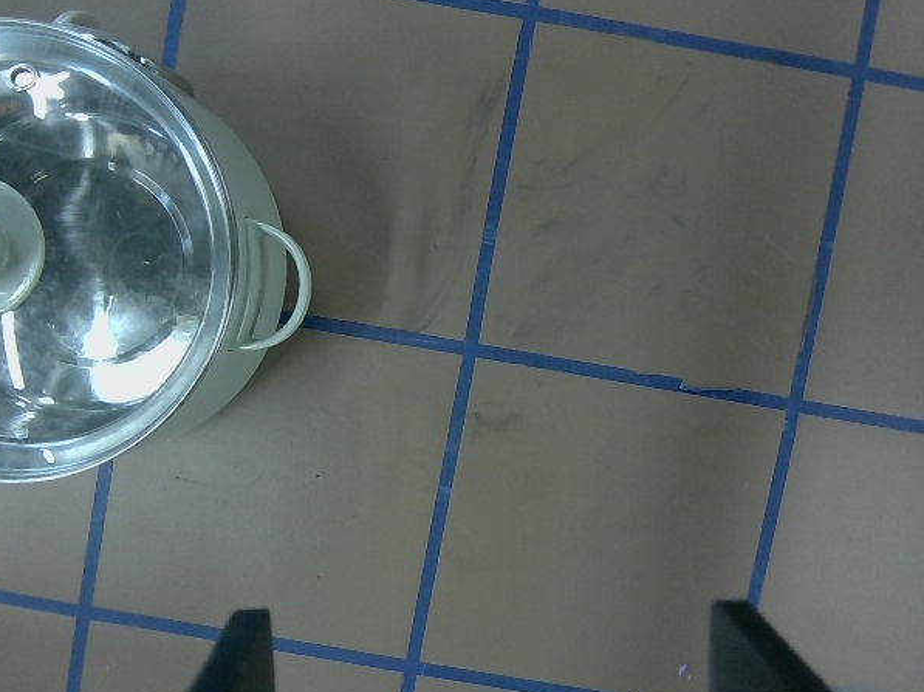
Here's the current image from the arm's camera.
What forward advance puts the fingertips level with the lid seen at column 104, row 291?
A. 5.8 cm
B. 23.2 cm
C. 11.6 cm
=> B
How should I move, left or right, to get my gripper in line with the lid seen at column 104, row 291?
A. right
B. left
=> B
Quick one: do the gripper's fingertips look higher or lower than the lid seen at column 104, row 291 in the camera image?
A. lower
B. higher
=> A
